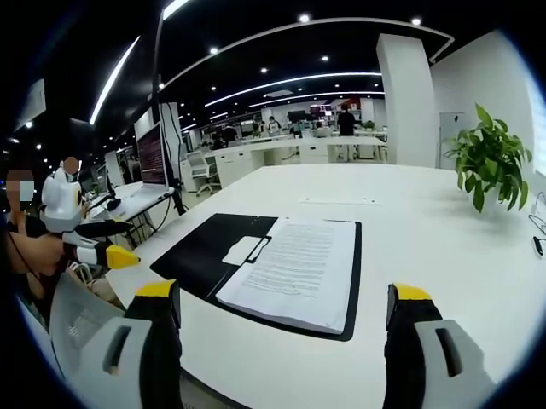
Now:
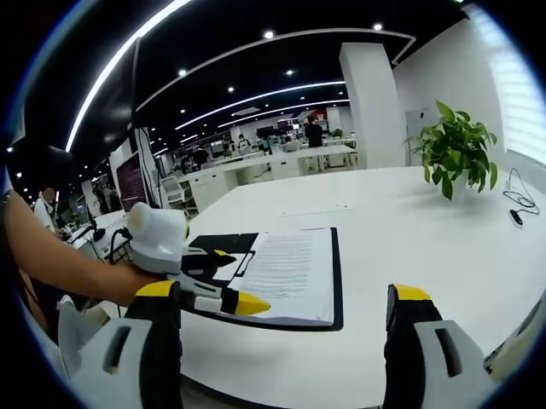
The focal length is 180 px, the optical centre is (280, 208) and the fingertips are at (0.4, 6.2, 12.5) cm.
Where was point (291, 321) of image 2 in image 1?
[299, 323]
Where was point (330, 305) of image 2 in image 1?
[343, 311]
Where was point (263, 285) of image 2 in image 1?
[274, 277]
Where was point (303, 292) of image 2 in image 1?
[316, 291]
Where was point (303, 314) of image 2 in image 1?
[312, 318]
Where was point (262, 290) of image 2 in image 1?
[272, 282]
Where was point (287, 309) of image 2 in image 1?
[296, 309]
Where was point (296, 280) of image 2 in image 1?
[310, 276]
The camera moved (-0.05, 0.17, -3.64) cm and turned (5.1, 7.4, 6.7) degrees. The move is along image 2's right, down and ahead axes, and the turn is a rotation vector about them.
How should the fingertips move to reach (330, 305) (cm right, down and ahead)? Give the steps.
In image 1: (343, 311)
Lens distortion: significant, but it mostly cancels in the depth
Without the rotation = (343, 311) rotated by (-5.1, -7.4, -6.7) degrees = (333, 322)
Parallax in y = 322 − 305 = 17 px
Pixels from centre = 322 − 208 = 114 px
Depth = (focal length × move down − pixels from centre × move ahead) ÷ parallax = (180 × 0.17 − 114 × (-3.64)) ÷ 17 = (30.6 − (-414.96)) ÷ 17 = 445.56 ÷ 17 = 26.2 cm
Right of the camera ≈ 8.4 cm
Down from the camera ≈ 16.2 cm
From the fingertips = (right, down, depth) − fingertips = (8.4, 16.2, 26.2) − (0.4, 6.2, 12.5) = (8.0, 10.0, 13.7) cm
Between the fingers? no
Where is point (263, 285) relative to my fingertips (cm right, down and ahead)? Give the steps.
In image 1: (274, 277)
Lens distortion: too large to triangulate
Depth by eye ≈ 32.8 cm
Right of the camera ≈ -3.3 cm
Down from the camera ≈ 15.1 cm
From the fingertips = (right, down, depth) − fingertips = (-3.3, 15.1, 32.8) − (0.4, 6.2, 12.5) = (-3.7, 8.9, 20.3) cm
Between the fingers? no
